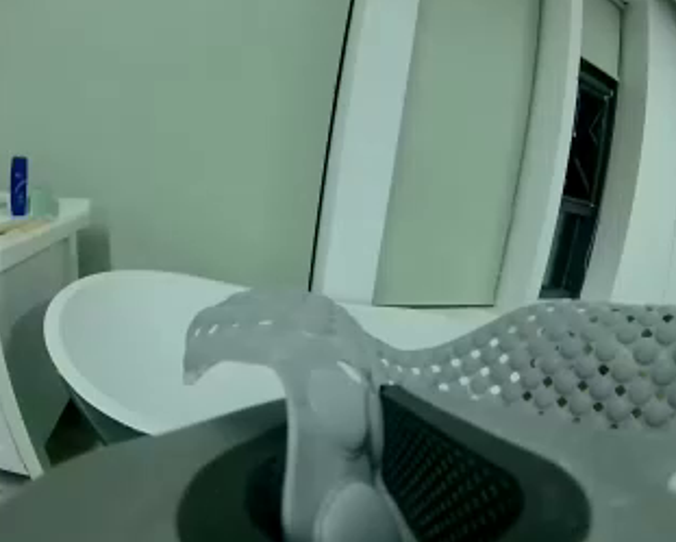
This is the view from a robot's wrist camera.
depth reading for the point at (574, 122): 144.5 cm
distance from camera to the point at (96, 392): 41.8 cm
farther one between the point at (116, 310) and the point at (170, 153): the point at (170, 153)
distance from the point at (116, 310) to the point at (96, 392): 38.5 cm
